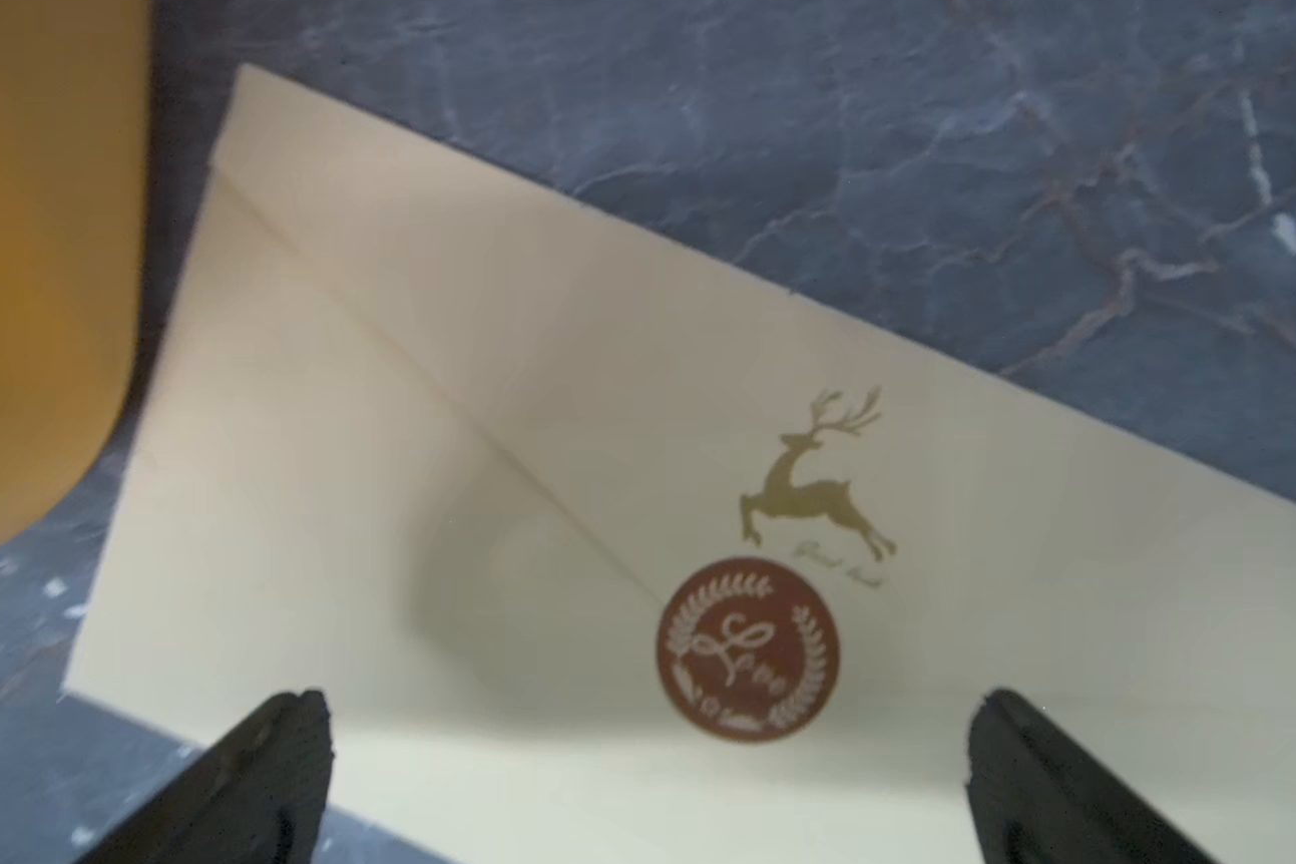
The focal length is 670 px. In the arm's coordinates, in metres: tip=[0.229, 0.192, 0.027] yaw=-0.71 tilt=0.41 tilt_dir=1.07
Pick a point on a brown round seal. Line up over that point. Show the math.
Brown round seal: at (749, 639)
Going straight down, the gripper lands at: (661, 655)
Offset right in the picture: about 0.015 m
Offset up in the picture: about 0.002 m
Picture right, in the arm's axes = (cos(yaw), sin(yaw)) = (cos(-0.71), sin(-0.71)) = (0.758, -0.652)
Picture up, in the arm's axes = (-sin(yaw), cos(yaw)) = (0.652, 0.758)
Move = offset right * picture right + offset up * picture up = 0.015 * (0.758, -0.652) + 0.002 * (0.652, 0.758) = (0.013, -0.008) m
Target = tip + move = (0.229, 0.192) + (0.013, -0.008) = (0.242, 0.184) m
Distance to move = sqrt(0.013^2 + (-0.008)^2) = 0.015 m
Lined up before the move (within 0.02 m)? 0.015 < 0.02, so yes
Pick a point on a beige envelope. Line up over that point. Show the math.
Beige envelope: at (481, 410)
Going straight down, the gripper lands at: (661, 655)
Offset right in the picture: about -0.030 m
Offset up in the picture: about 0.038 m
Picture right, in the arm's axes = (cos(yaw), sin(yaw)) = (cos(-0.71), sin(-0.71)) = (0.758, -0.652)
Picture up, in the arm's axes = (-sin(yaw), cos(yaw)) = (0.652, 0.758)
Move = offset right * picture right + offset up * picture up = -0.030 * (0.758, -0.652) + 0.038 * (0.652, 0.758) = (0.002, 0.048) m
Target = tip + move = (0.229, 0.192) + (0.002, 0.048) = (0.231, 0.240) m
Distance to move = sqrt(0.002^2 + 0.048^2) = 0.048 m
Lined up before the move (within 0.02 m)? 0.048 >= 0.02, so no
